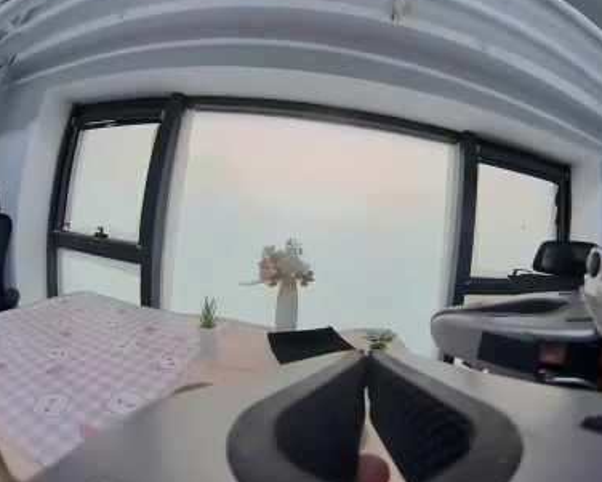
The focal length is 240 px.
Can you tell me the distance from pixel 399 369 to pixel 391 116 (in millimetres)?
1379

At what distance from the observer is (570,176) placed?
3.291ft

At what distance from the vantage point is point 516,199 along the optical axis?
1124 millimetres

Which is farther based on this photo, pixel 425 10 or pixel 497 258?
pixel 497 258

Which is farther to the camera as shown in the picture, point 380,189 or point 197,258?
point 197,258

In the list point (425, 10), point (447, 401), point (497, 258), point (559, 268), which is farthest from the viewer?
point (497, 258)

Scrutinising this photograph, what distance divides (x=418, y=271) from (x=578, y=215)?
4.204 ft

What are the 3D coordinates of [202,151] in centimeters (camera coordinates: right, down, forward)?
(-57.6, -49.9, 135.1)

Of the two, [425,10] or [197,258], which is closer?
[425,10]

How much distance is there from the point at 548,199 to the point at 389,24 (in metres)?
1.532

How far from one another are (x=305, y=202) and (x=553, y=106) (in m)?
1.583

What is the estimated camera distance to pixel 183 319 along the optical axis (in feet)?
2.955

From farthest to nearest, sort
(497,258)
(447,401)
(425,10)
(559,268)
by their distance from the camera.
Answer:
1. (497,258)
2. (559,268)
3. (425,10)
4. (447,401)

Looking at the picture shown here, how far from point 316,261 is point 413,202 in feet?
2.073

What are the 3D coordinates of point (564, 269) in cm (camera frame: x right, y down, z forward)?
(123.7, 16.0, 72.5)

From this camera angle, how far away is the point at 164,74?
1.055 metres

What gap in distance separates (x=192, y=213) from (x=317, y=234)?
2.326 feet

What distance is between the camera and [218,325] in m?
0.882

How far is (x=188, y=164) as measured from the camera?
1.361m

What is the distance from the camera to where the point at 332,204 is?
4.171ft

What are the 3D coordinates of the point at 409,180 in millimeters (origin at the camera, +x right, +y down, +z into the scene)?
(589, -343, 1222)

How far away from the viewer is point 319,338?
79.5cm

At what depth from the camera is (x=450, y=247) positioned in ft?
3.862
